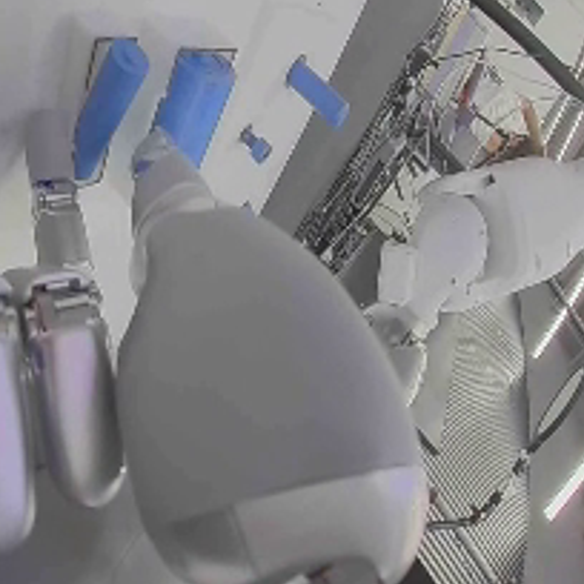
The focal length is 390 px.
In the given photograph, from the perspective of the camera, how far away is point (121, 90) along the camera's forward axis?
107mm

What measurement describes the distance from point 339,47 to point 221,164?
144mm

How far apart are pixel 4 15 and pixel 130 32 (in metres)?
0.051

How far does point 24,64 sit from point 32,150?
0.024 m

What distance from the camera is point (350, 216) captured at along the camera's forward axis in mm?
876

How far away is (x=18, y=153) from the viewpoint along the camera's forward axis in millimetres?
108

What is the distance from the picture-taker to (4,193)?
0.112m

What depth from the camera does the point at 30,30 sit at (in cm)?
8.4

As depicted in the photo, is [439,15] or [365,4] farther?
[439,15]

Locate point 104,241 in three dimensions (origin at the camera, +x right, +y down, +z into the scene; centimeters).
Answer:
(-10.0, -2.1, 19.1)

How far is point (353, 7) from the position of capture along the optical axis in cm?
28.5

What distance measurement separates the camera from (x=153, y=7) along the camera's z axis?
0.396ft

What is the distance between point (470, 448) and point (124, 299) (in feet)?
6.897

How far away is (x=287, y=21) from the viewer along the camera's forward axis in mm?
208

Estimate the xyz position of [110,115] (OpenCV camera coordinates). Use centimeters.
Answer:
(-5.9, -4.7, 11.2)

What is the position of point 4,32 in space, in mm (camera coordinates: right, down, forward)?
(-78, -60, 77)

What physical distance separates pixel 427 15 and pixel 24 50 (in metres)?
0.649

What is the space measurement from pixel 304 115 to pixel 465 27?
2.308 ft

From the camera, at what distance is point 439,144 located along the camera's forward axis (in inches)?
48.73
